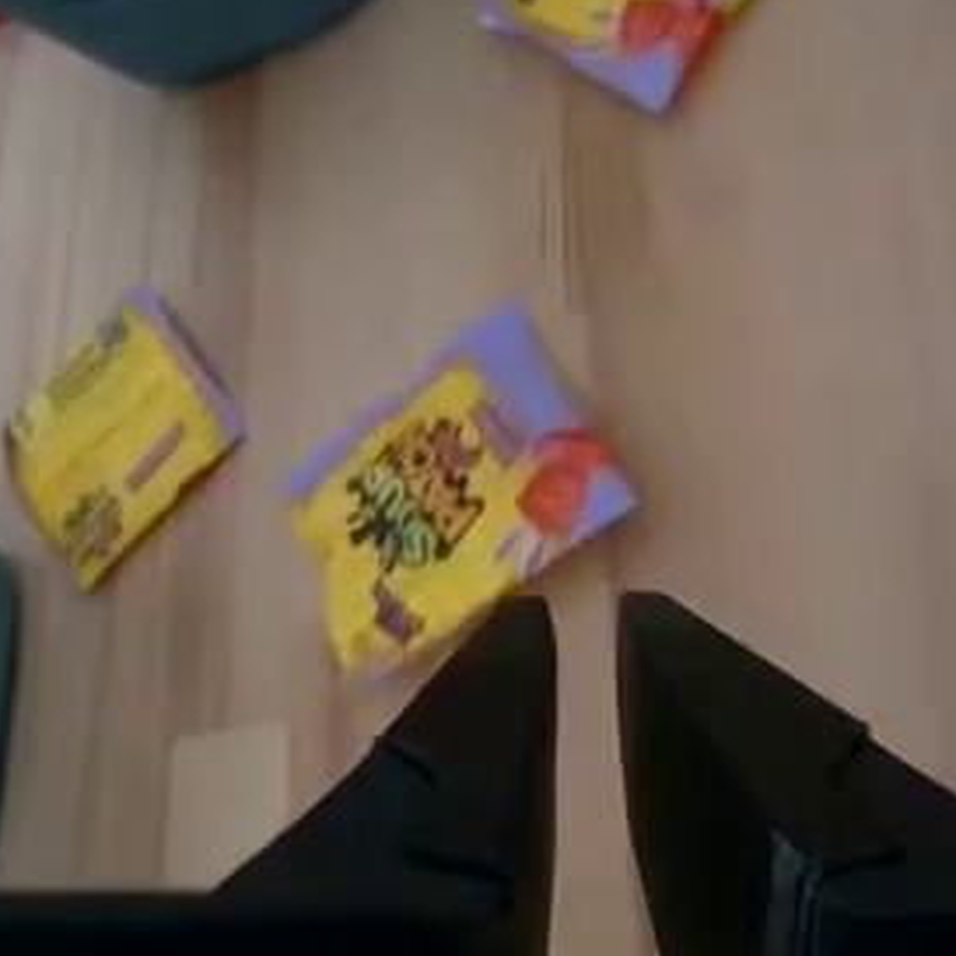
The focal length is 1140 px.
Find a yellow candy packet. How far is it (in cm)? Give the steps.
Location: (127, 425)
Opposite edges: (35, 516), (196, 355)
Size in the image = sqrt((196 - 35)^2 + (516 - 355)^2) = 228 px
Actual size: about 7.3 cm
Distance = focal length * actual size / size in the image = 1140 * 7.3 / 228 = 36.5 cm
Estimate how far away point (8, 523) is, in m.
0.38
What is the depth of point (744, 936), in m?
0.07
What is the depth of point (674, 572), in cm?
25.0
